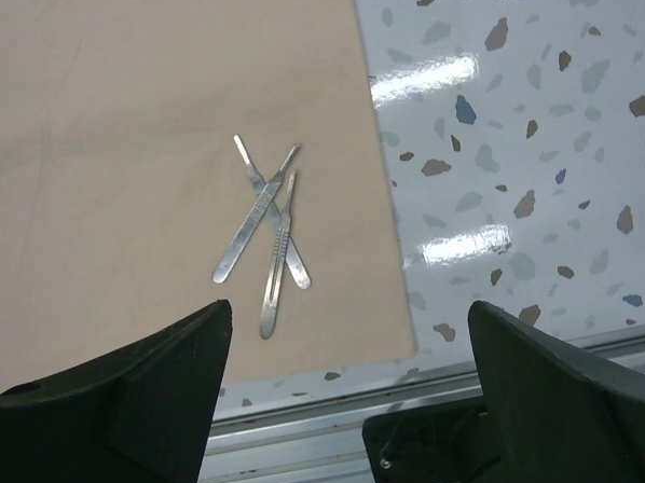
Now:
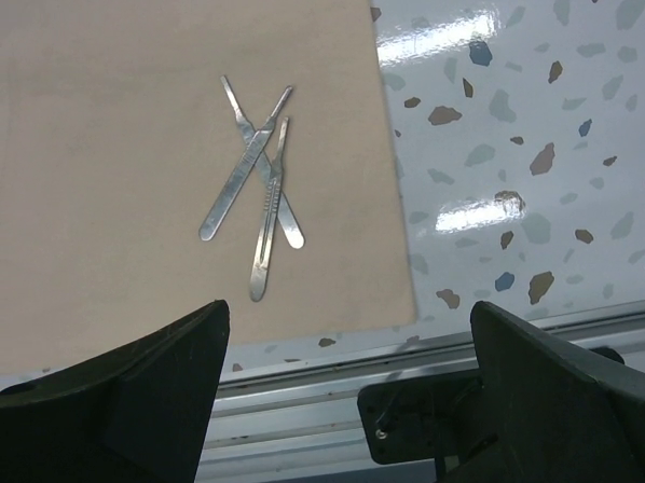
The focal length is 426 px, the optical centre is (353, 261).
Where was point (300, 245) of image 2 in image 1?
[306, 285]
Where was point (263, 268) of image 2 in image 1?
[272, 308]
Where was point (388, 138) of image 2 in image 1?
[386, 188]
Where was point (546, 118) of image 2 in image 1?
[526, 168]
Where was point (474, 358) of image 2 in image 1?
[470, 386]
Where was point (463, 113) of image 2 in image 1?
[452, 165]
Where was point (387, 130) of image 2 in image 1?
[385, 182]
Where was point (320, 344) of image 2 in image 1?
[326, 378]
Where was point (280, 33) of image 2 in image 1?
[288, 99]
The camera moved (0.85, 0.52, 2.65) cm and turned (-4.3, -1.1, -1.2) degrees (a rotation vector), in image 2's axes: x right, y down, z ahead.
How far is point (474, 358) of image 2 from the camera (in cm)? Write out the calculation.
Same point in image 1: (470, 386)
Lens distortion: small
Without the rotation = (470, 386) rotated by (4.3, 1.1, 1.2) degrees = (474, 355)
Disparity in y = 355 - 358 = -3 px, too small to triangulate
Depth by eye ≈ 32.7 cm
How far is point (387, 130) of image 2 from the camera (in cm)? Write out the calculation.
Same point in image 1: (385, 182)
Lens distortion: small
Without the rotation = (385, 182) rotated by (4.3, 1.1, 1.2) degrees = (396, 149)
Disparity in y = 149 - 130 = 19 px
Pixels from centre = 149 - 261 = -112 px
Depth = (focal length × move down - pixels from centre × move ahead) / disparity = (426 × 0.52 - (-112) × 2.65) / 19 = (221.52 - (-296.8)) / 19 = 518.32 / 19 = 27.3 cm
